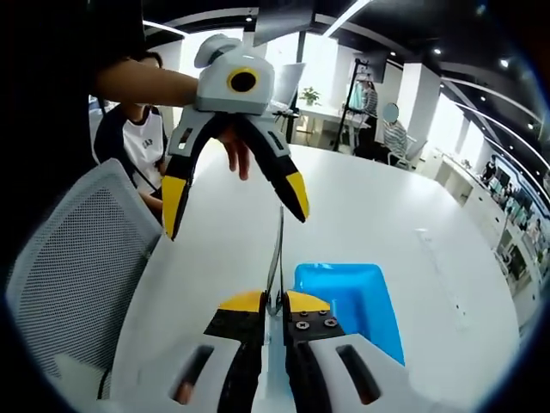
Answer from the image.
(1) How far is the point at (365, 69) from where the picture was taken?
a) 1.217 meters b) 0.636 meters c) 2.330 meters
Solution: a
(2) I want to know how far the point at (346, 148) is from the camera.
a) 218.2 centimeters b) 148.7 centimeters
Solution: a
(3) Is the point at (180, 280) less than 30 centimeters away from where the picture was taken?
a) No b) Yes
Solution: b
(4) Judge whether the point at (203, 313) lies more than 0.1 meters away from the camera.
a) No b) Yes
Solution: b
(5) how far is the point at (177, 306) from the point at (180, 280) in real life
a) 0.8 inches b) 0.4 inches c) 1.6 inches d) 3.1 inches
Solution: c
